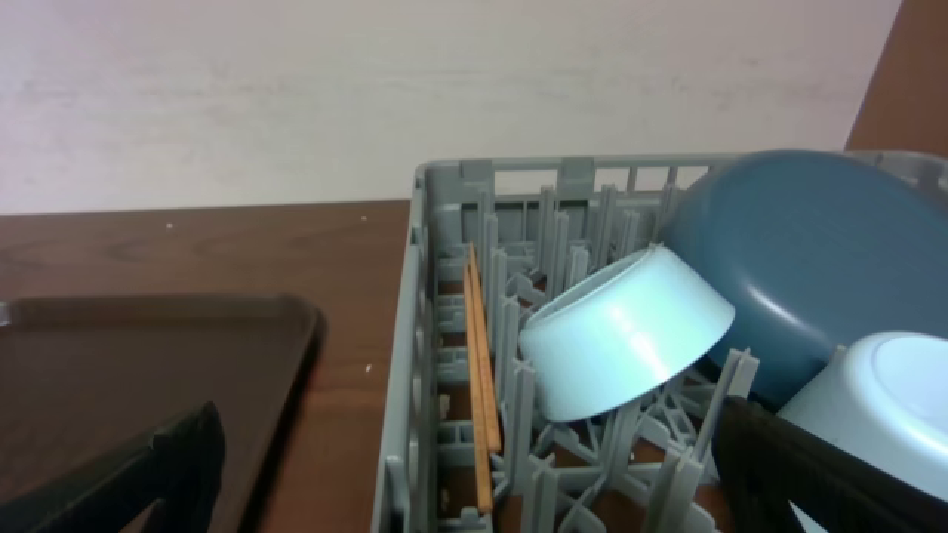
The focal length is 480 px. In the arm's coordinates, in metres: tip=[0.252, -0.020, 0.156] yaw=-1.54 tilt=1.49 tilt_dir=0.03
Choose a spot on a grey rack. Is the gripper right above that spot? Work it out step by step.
Grey rack: pixel (406, 370)
Going straight down, the gripper lands: below the image
Error right in the image: about -0.029 m
Error up in the image: about 0.094 m
Image right, in the arm's axes = (cos(yaw), sin(yaw)) = (cos(-1.54), sin(-1.54)) = (0.031, -1.000)
Image up, in the arm's axes = (-sin(yaw), cos(yaw)) = (1.000, 0.031)
Move = error right * image right + error up * image up = -0.029 * (0.031, -1.000) + 0.094 * (1.000, 0.031) = (0.093, 0.032) m
Goal = tip + move = (0.252, -0.020) + (0.093, 0.032) = (0.345, 0.012) m
Length of the move = sqrt(0.093^2 + 0.032^2) = 0.098 m
Lined up (within 0.02 m)? 0.098 >= 0.02, so no
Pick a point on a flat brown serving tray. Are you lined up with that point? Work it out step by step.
Flat brown serving tray: pixel (134, 370)
Going straight down, the gripper lands: below the image
Error right in the image: about -0.251 m
Error up in the image: about 0.200 m
Image right, in the arm's axes = (cos(yaw), sin(yaw)) = (cos(-1.54), sin(-1.54)) = (0.031, -1.000)
Image up, in the arm's axes = (-sin(yaw), cos(yaw)) = (1.000, 0.031)
Move = error right * image right + error up * image up = -0.251 * (0.031, -1.000) + 0.200 * (1.000, 0.031) = (0.192, 0.257) m
Goal = tip + move = (0.252, -0.020) + (0.192, 0.257) = (0.444, 0.237) m
Length of the move = sqrt(0.192^2 + 0.257^2) = 0.321 m
Lined up (within 0.02 m)? 0.321 >= 0.02, so no
